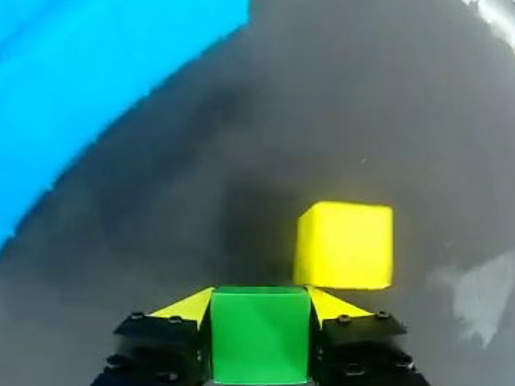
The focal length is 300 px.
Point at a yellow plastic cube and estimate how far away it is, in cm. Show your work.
Location: (343, 246)
Edges: (343, 288), (346, 202)
Apparent size = √((346 − 343)² + (288 − 202)²) = 86 px
Actual size ≈ 3.0 cm
Depth = focal length × actual size ÷ apparent size = 300 × 3.0 ÷ 86 = 10.5 cm
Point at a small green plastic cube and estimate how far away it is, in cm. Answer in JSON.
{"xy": [259, 339], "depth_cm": 8.2}
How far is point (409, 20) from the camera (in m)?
0.176
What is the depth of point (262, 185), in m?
0.131
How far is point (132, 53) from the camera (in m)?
0.108
